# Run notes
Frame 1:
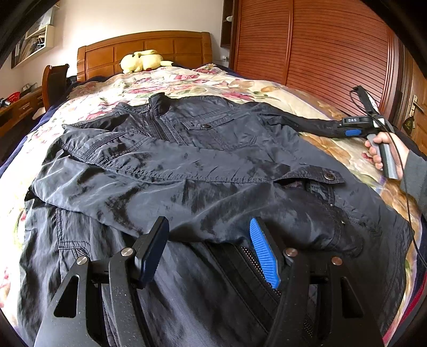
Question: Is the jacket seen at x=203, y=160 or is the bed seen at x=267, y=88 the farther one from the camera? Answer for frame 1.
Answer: The bed.

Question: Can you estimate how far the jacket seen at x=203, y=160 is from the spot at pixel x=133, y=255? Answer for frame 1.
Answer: 17.4 cm.

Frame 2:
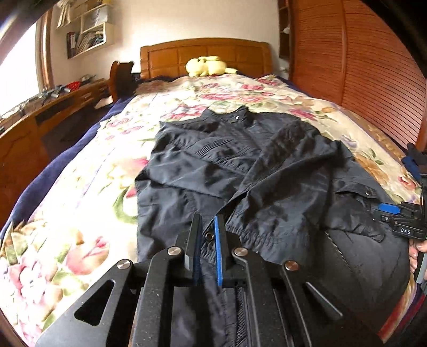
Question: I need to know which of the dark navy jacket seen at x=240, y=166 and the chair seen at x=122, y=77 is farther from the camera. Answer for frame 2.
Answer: The chair.

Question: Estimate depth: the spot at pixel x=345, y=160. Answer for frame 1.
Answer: 29.1 cm.

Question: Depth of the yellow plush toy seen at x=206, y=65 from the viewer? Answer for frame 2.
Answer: 124.0 cm.

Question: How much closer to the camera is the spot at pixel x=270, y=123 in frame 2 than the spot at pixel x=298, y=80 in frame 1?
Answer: 30.7 cm.

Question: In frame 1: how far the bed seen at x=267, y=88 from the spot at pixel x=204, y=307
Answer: 79.7 cm.

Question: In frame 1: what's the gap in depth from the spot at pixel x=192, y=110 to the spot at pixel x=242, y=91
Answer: 27.2 cm.

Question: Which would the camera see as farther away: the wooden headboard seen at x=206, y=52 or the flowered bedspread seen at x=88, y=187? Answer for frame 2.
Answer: The wooden headboard.

